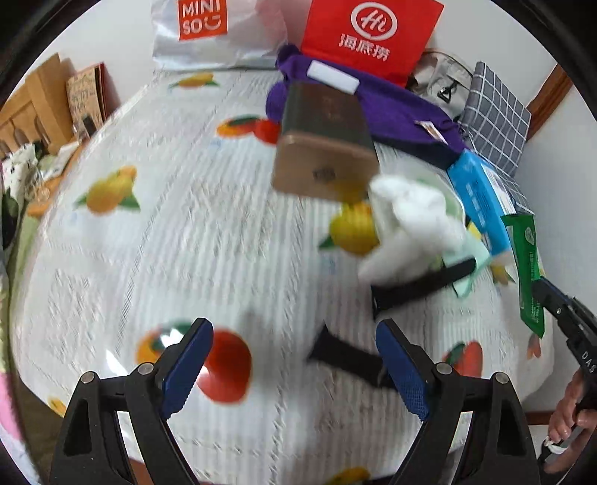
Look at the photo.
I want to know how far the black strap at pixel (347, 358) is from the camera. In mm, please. 155 mm from the camera.
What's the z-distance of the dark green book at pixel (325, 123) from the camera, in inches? That's 6.3 in.
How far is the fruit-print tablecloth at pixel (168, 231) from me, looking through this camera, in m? It's about 0.164 m away.
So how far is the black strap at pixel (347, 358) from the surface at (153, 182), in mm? Approximately 226 mm.
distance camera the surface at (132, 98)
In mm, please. 230 mm.
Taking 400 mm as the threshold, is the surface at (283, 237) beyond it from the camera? Nope
